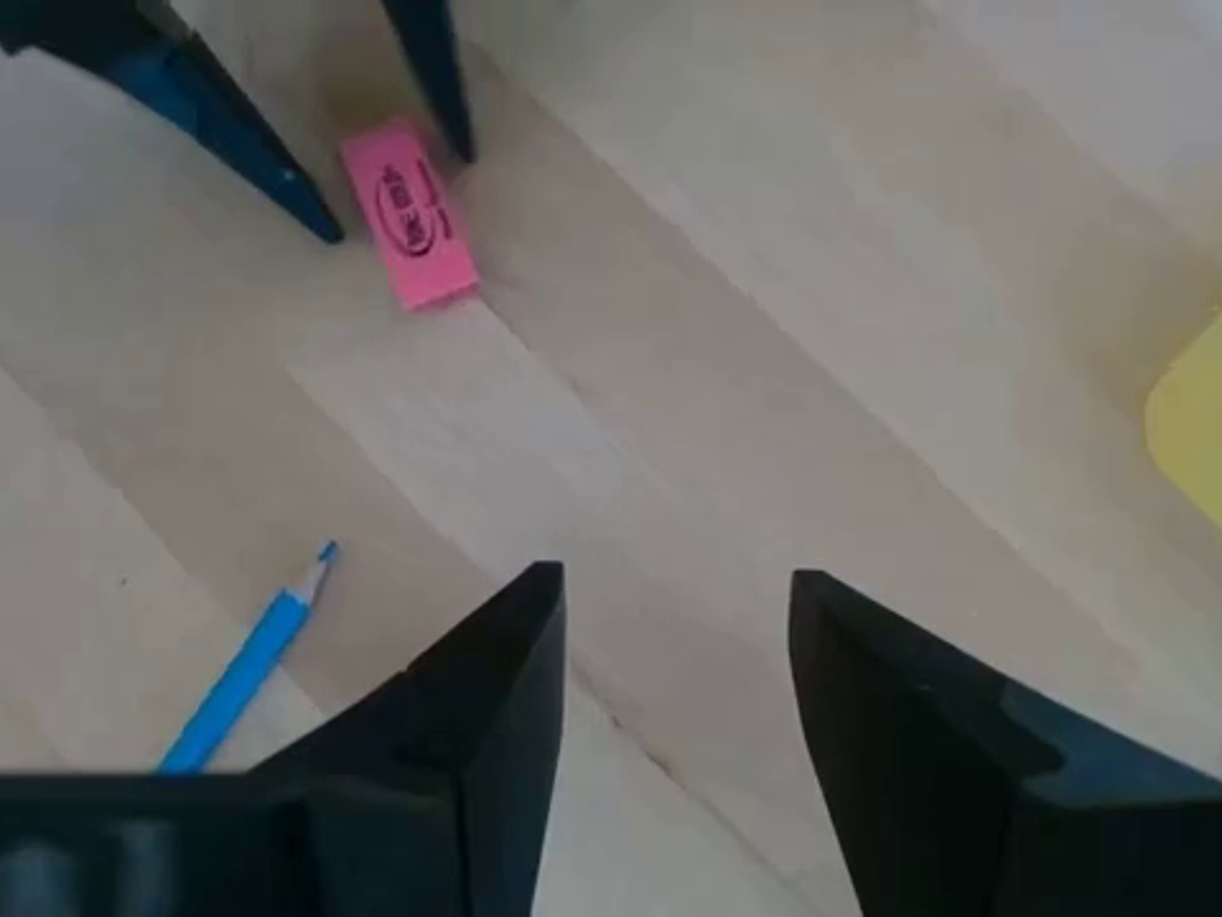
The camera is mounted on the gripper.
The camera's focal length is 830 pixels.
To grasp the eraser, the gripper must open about 19 mm.
